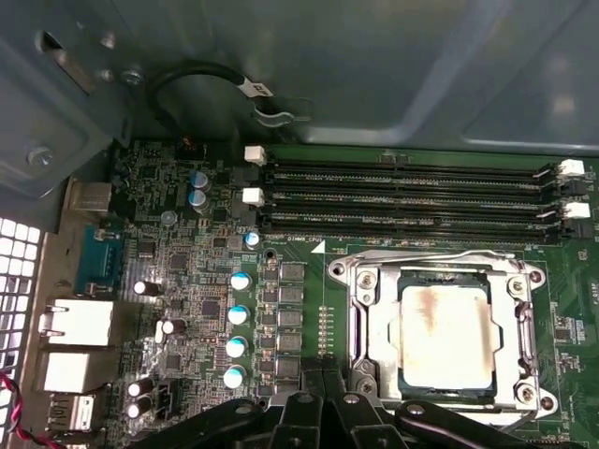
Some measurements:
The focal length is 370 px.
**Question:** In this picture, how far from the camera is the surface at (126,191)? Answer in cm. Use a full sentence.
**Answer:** From the lens, the surface at (126,191) is about 18.1 centimeters away.

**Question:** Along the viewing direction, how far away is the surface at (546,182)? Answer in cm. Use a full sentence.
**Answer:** From where the picture was taken, the surface at (546,182) is about 17.9 centimeters away.

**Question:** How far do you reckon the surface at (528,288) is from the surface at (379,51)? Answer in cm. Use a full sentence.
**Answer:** The segment joining the surface at (528,288) and the surface at (379,51) has a length of 12.5 centimeters.

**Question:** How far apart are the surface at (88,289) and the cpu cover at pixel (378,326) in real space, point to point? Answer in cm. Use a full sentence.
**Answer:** The cpu cover at pixel (378,326) lies at a distance from the surface at (88,289) of about 13.0 centimeters.

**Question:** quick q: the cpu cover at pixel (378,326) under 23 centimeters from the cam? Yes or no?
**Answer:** Yes

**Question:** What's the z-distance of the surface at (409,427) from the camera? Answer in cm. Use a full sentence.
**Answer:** From the lens, the surface at (409,427) is about 10.2 centimeters away.

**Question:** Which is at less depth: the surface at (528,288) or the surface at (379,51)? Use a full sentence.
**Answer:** The surface at (528,288) and the surface at (379,51) differ in depth, and the closer of them is the surface at (379,51).

